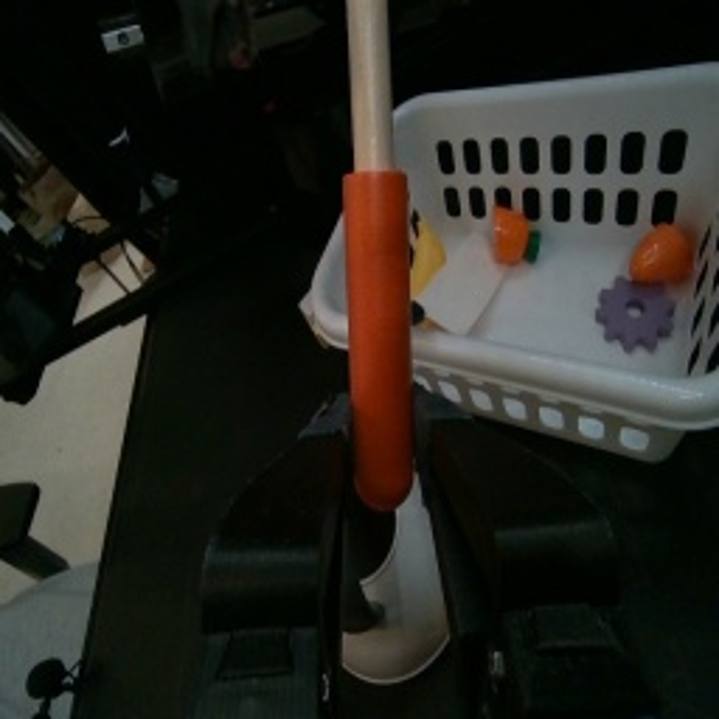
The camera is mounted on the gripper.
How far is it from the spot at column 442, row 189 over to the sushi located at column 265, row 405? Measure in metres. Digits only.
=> Not in view.
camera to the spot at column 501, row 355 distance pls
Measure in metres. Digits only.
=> 0.258
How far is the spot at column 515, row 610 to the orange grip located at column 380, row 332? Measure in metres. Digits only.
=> 0.067
